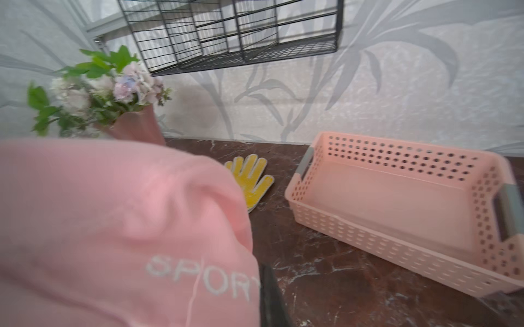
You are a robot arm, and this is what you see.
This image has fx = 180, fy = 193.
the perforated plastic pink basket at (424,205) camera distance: 344 mm
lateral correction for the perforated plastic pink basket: right 314 mm
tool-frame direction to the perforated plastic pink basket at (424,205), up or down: down
